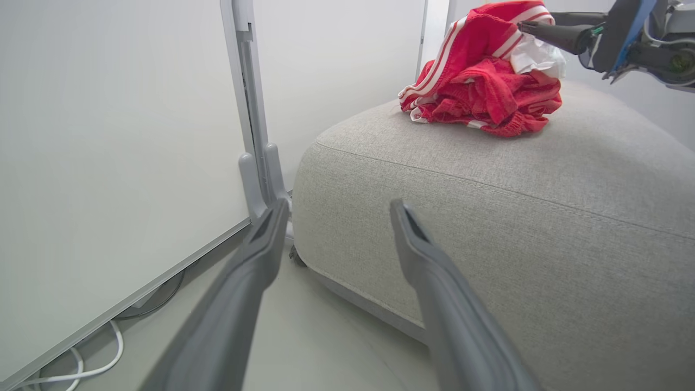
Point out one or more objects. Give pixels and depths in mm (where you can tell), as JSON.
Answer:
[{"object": "light grey seat", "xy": [488, 216], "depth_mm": 271}, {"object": "white cable", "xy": [80, 371]}, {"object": "grey post", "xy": [254, 108], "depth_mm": 597}, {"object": "clothing", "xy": [483, 86], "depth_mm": 300}]

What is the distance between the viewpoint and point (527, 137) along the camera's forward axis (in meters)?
0.322

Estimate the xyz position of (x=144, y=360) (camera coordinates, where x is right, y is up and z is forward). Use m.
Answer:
(-0.347, -0.297, 0.434)

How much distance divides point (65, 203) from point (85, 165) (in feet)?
0.190

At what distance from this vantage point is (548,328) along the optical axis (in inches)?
10.36

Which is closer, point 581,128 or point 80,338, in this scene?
point 581,128

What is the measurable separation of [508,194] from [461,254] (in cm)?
8.0

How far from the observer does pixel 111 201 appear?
1.302 ft

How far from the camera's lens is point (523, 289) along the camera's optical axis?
0.265m

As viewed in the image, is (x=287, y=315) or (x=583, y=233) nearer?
(x=583, y=233)

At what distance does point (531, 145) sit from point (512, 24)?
141 mm

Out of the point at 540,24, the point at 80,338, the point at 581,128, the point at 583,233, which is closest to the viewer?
the point at 583,233

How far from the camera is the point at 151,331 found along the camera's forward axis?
48.0cm

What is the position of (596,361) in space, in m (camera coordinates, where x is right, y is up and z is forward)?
(0.245, -0.172, 0.246)

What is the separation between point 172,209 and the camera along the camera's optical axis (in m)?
0.485

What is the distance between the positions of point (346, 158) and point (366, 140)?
0.038 metres

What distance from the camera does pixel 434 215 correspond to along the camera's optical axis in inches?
11.75

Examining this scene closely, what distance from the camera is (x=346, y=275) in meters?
0.418
